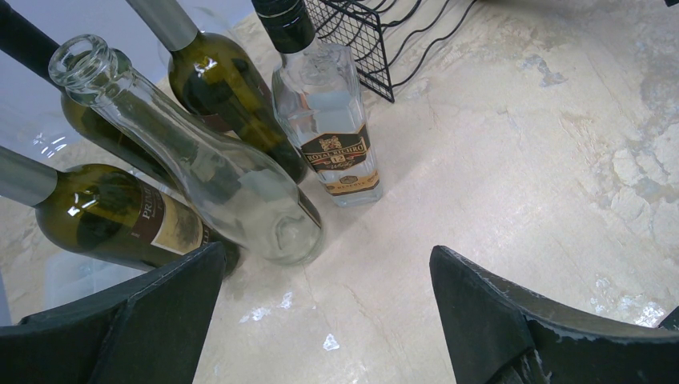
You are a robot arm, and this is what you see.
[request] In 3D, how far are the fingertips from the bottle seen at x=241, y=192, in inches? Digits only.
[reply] 5.7
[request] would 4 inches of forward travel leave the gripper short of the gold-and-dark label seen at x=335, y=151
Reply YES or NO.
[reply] YES
